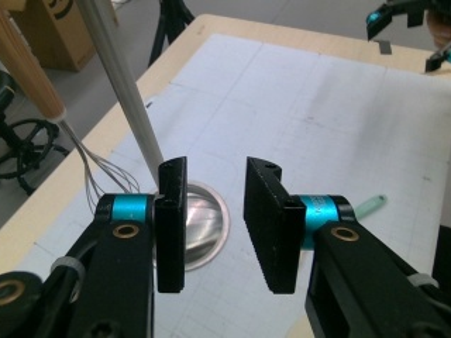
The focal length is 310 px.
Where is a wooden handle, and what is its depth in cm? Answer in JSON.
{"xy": [2, 38], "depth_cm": 17.0}
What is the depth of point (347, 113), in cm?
53.4
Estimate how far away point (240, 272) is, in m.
0.407
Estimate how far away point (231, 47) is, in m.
0.686
